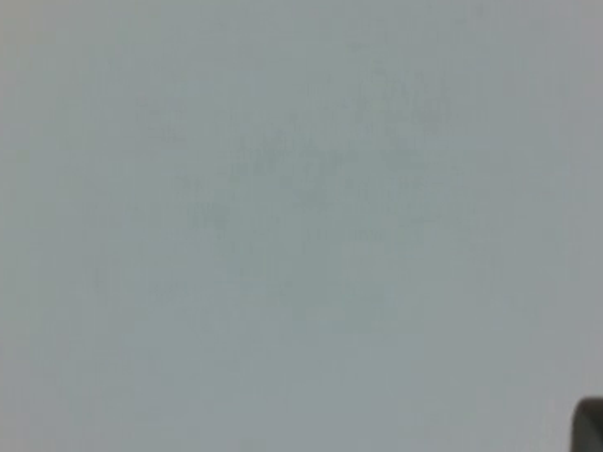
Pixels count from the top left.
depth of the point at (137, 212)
By my estimate, the point at (137, 212) is 38.7cm from the camera.
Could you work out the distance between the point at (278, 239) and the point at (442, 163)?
The straight-line distance between the point at (278, 239) and the point at (442, 163) is 6.8cm.
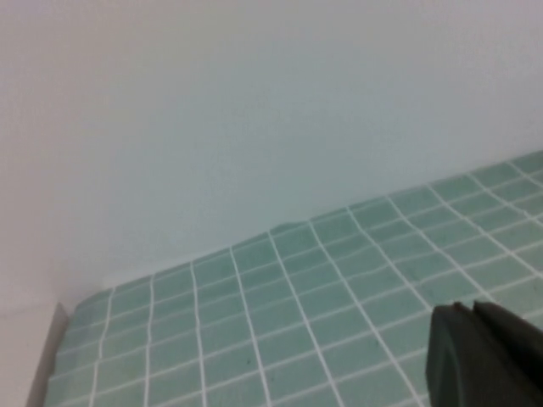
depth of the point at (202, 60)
By my estimate, the point at (202, 60) is 48.3cm from the camera.
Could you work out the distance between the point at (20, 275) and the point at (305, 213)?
The straight-line distance between the point at (20, 275) and the point at (305, 213) is 31.4cm.
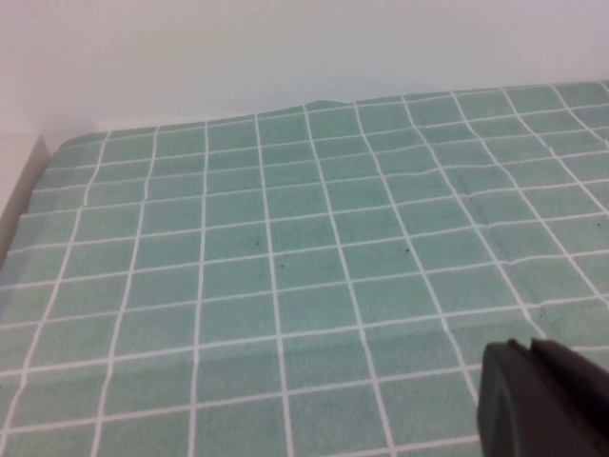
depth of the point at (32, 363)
By my estimate, the point at (32, 363) is 32.6cm from the camera.
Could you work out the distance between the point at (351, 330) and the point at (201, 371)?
The straight-line distance between the point at (351, 330) and the point at (201, 371) is 8.7cm.
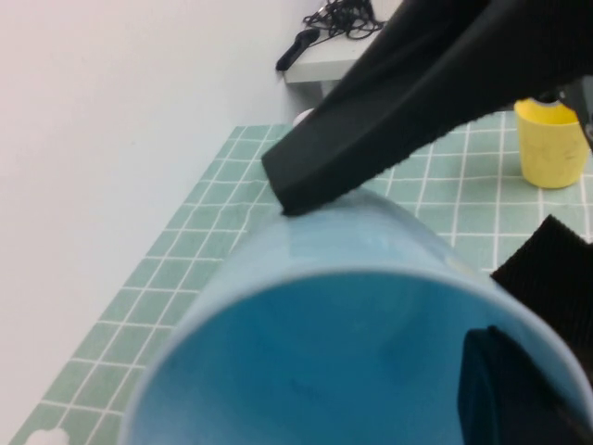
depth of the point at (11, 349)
By my estimate, the point at (11, 349) is 50.8cm from the camera.
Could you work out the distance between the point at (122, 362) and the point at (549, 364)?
The straight-line distance between the point at (122, 362) and the point at (549, 364) is 48.0cm.
